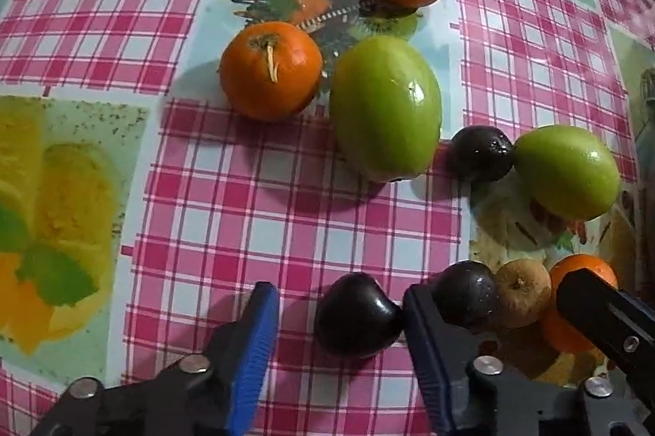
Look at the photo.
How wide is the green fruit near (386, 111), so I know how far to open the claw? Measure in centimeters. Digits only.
4
